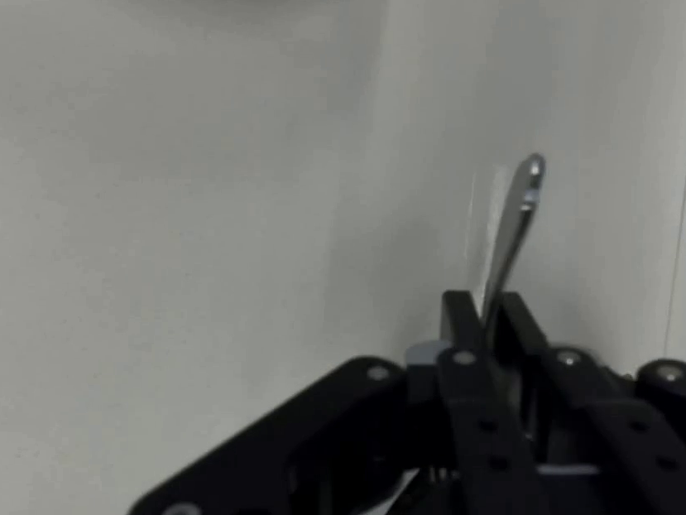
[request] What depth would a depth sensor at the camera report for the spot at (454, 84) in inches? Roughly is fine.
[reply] 10 in
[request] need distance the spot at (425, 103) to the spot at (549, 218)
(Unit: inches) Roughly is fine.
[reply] 3 in
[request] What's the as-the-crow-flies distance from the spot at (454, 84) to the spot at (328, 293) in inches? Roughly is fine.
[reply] 4 in
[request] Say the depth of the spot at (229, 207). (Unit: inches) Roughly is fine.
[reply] 8 in
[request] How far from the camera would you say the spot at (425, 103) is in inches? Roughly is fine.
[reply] 9 in
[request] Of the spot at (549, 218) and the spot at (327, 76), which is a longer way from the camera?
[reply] the spot at (549, 218)
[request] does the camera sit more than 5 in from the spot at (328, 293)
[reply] yes
